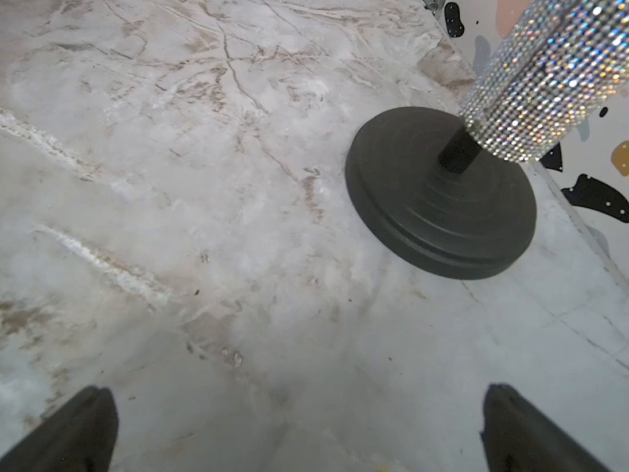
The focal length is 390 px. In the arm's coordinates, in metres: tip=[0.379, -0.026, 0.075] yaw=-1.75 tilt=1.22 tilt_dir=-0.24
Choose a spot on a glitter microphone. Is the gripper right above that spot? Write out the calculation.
Glitter microphone: at (590, 21)
Spot straight below the gripper: (275, 456)
Gap right in the image: about 0.070 m
Gap up in the image: about 0.077 m
Image right, in the arm's axes = (cos(yaw), sin(yaw)) = (cos(-1.75), sin(-1.75)) = (-0.178, -0.984)
Image up, in the arm's axes = (-sin(yaw), cos(yaw)) = (0.984, -0.178)
Move = gap right * image right + gap up * image up = 0.070 * (-0.178, -0.984) + 0.077 * (0.984, -0.178) = (0.063, -0.083) m
New position = tip + move = (0.379, -0.026) + (0.063, -0.083) = (0.442, -0.109) m
Distance to move = sqrt(0.063^2 + (-0.083)^2) = 0.104 m
Lined up (within 0.02 m)? 0.104 >= 0.02, so no
